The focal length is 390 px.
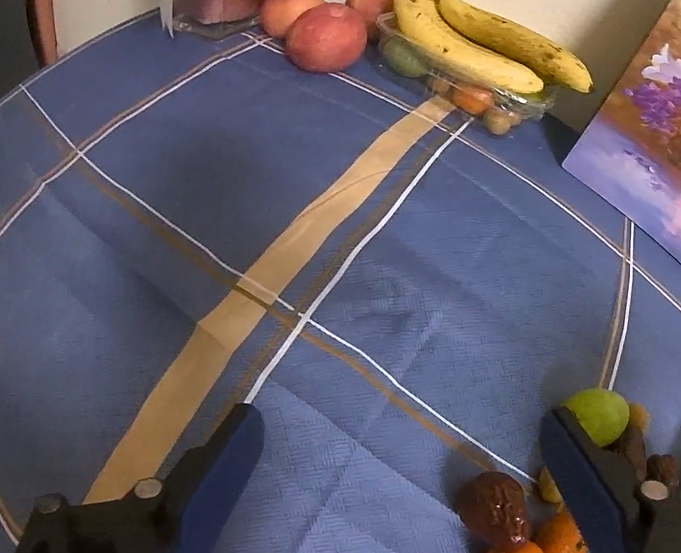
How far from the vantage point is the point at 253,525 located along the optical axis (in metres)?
0.158

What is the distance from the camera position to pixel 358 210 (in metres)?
0.262

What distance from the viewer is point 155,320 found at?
0.665 ft

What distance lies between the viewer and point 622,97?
26.6 cm

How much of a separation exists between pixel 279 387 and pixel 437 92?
323 millimetres

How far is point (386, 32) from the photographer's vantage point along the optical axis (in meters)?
0.319

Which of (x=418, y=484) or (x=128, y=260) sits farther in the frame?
(x=128, y=260)

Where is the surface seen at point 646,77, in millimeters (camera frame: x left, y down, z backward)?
(-268, -191, -241)

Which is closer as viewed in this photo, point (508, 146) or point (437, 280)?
point (437, 280)

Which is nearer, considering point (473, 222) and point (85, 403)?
point (85, 403)

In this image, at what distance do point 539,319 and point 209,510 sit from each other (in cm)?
23.7

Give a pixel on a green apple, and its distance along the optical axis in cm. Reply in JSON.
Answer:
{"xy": [600, 415], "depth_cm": 17.9}

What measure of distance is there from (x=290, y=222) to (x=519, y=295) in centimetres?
16.2

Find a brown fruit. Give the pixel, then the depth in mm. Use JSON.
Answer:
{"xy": [495, 501], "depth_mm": 153}

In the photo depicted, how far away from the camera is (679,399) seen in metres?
0.221

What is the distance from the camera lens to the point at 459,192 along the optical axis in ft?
0.942

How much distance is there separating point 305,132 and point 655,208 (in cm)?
34.9

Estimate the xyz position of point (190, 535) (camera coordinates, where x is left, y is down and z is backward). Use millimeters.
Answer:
(33, 51, -62)

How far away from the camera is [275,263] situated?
23.3 cm
